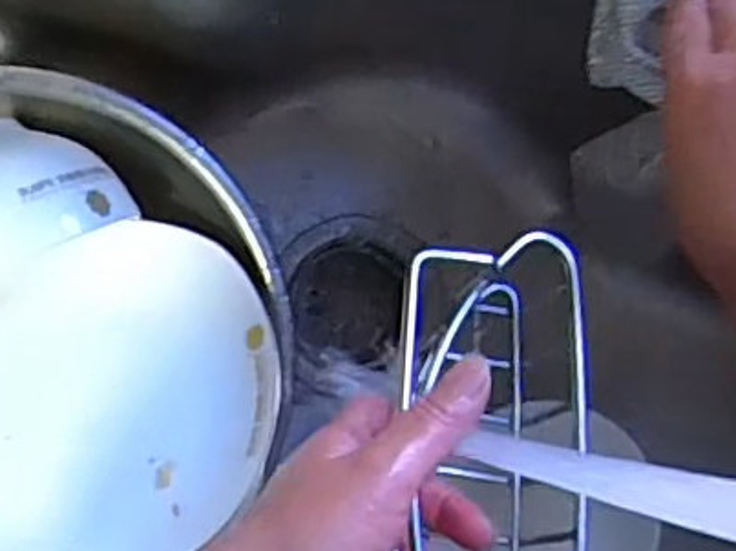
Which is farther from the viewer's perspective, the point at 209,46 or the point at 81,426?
the point at 209,46

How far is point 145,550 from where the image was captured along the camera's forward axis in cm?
45.9

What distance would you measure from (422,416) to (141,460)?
0.616 feet

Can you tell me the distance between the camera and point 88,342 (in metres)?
0.52

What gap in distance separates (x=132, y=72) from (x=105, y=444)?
0.23 meters

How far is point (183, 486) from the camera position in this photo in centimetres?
47.6

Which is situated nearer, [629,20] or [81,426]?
[629,20]

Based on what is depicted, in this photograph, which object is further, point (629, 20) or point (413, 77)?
point (413, 77)

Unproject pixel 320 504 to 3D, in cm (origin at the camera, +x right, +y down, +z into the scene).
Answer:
(-1.6, 7.5, 33.2)

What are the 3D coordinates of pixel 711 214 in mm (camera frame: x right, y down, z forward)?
(128, -22, 399)

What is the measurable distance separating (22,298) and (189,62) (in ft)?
0.58

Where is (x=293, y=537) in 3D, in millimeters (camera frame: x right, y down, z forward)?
(-25, 85, 327)

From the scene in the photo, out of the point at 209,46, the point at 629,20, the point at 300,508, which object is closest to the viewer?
the point at 300,508

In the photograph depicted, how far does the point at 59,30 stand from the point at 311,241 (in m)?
0.19

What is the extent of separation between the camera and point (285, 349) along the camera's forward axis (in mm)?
508

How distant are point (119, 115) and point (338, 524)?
0.26 meters

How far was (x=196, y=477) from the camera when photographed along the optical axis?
47.7 centimetres

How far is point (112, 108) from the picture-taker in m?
0.49

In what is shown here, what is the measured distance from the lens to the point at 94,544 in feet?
1.52

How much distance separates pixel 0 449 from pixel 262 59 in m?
0.28

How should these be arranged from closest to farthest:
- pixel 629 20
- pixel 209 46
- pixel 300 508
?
pixel 300 508 < pixel 629 20 < pixel 209 46

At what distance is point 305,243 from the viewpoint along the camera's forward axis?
24.94 inches

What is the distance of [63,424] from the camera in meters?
0.50
